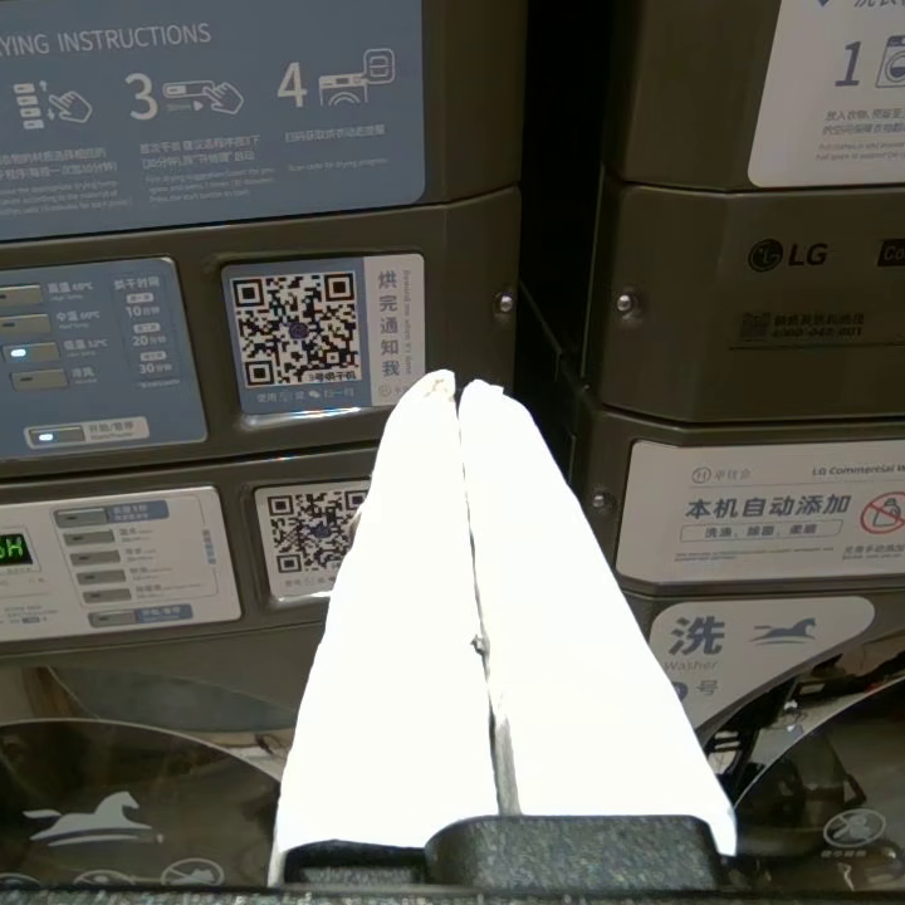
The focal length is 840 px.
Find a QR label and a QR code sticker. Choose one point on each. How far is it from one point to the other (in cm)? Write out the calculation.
QR label: pixel (306, 513), depth ≈ 49.3 cm
QR code sticker: pixel (299, 331), depth ≈ 42.6 cm
Gap in the image plane ≈ 9.7 cm
Depth gap = 49.3 - 42.6 = 6.7 cm
Straight-line distance = √(gap in the image plane² + depth gap²) = √(9.7² + 6.7²) = 11.8 cm
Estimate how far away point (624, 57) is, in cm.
39.1
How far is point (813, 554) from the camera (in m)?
0.529
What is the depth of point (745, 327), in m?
0.436
